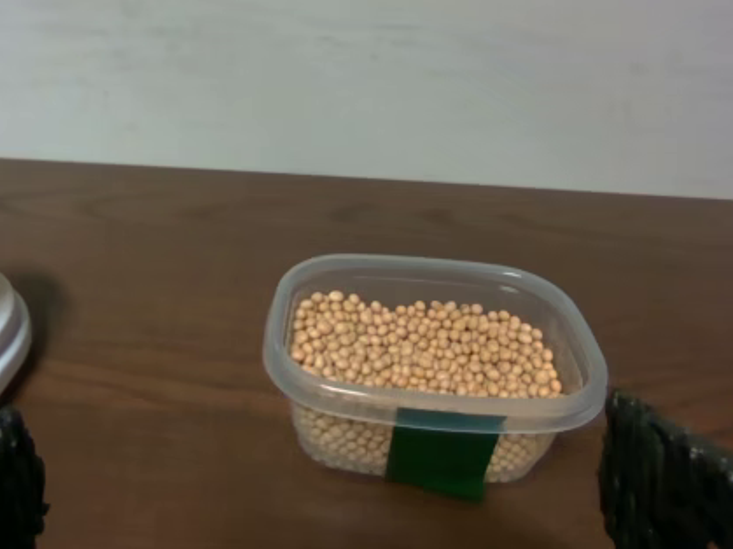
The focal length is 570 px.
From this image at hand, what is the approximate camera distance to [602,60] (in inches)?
22.41

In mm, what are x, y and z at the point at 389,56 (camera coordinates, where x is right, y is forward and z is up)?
(21, 555, 213)

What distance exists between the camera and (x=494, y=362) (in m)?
0.297

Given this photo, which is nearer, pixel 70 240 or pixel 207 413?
pixel 207 413

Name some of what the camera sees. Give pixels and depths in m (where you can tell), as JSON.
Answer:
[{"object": "clear rounded-rectangular plastic tub", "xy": [329, 423]}, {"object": "green label", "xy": [432, 458], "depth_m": 0.270}]

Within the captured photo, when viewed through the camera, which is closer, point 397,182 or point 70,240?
point 70,240

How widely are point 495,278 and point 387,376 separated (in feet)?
0.317

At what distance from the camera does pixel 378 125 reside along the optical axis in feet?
1.941

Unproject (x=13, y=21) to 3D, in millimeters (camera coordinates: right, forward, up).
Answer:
(-346, 513, 248)

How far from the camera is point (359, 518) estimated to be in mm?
273

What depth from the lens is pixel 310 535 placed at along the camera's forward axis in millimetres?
263

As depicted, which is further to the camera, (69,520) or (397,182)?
(397,182)

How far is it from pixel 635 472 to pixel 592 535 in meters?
0.218

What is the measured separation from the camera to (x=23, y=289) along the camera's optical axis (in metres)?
0.395

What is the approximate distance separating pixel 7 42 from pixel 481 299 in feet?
1.714

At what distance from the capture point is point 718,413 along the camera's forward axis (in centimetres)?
36.1

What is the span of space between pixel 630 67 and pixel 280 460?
50.7 cm

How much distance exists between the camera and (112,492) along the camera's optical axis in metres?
0.268
